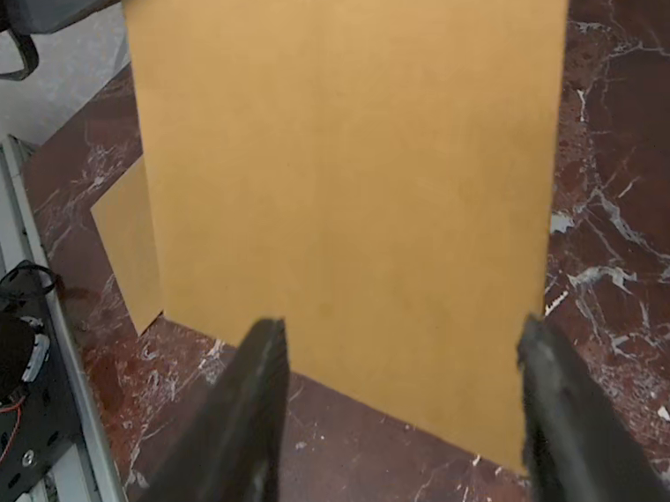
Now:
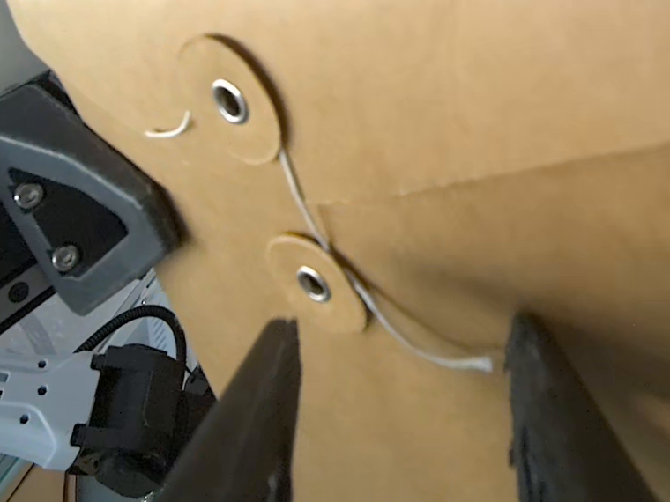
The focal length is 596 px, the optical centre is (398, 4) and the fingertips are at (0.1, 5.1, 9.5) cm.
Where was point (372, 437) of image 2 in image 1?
[299, 88]
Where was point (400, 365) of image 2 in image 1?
[338, 12]
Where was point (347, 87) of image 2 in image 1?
out of view
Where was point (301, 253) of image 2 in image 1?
out of view
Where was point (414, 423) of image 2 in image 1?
[336, 63]
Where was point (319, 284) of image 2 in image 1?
out of view
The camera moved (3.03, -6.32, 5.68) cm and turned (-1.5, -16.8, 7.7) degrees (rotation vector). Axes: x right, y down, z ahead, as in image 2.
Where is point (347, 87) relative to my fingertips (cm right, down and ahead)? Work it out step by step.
In image 1: out of view, so can't triangulate
Depth ≈ 8.7 cm
Right of the camera = (x - centre x) * depth / focal length = (347 - 398) * 8.7 / 596 = -0.7 cm
Down from the camera = (y - centre y) * depth / focal length = (87 - 4) * 8.7 / 596 = 1.2 cm
Offset = (right, down, depth) - fingertips = (-0.7, 1.2, 8.7) - (0.1, 5.1, 9.5) = (-0.8, -3.9, -0.8) cm
Between the fingers? no
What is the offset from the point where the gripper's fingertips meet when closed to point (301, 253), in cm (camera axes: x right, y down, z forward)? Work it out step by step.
In image 1: out of view, so can't triangulate
Depth ≈ 11.1 cm
Right of the camera ≈ -1.8 cm
Down from the camera ≈ 4.3 cm
Offset = (right, down, depth) - fingertips = (-1.8, 4.3, 11.1) - (0.1, 5.1, 9.5) = (-1.9, -0.8, 1.6) cm
Between the fingers? no
